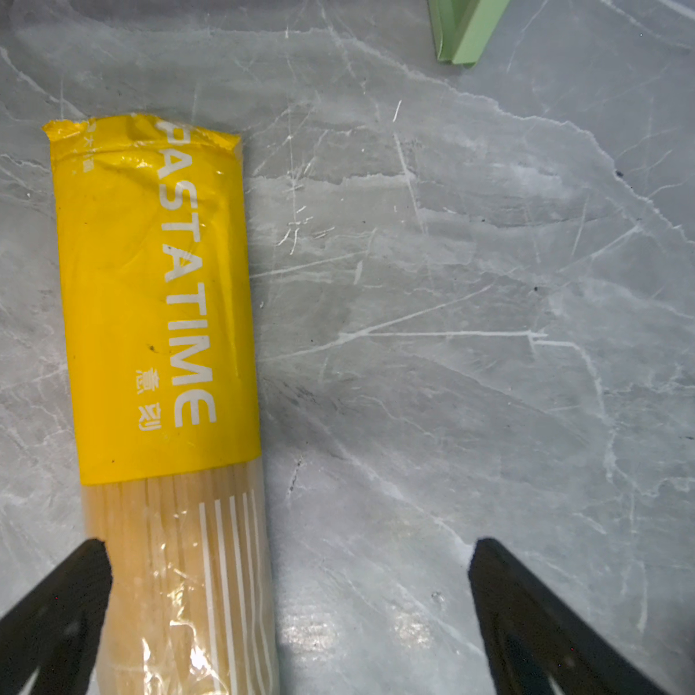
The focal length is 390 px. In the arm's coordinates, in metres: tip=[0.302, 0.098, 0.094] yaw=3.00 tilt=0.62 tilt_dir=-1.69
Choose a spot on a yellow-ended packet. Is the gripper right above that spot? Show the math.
Yellow-ended packet: pixel (163, 301)
Where the gripper would land: (294, 483)
Error right in the image: about -0.051 m
Error up in the image: about 0.072 m
Image right, in the arm's axes = (cos(yaw), sin(yaw)) = (cos(3.00), sin(3.00)) = (-0.990, 0.141)
Image up, in the arm's axes = (-sin(yaw), cos(yaw)) = (-0.141, -0.990)
Move = error right * image right + error up * image up = -0.051 * (-0.990, 0.141) + 0.072 * (-0.141, -0.990) = (0.040, -0.078) m
Goal = tip + move = (0.302, 0.098) + (0.040, -0.078) = (0.342, 0.020) m
Distance to move = sqrt(0.040^2 + (-0.078)^2) = 0.088 m
Lined up (within 0.02 m)? 0.088 >= 0.02, so no
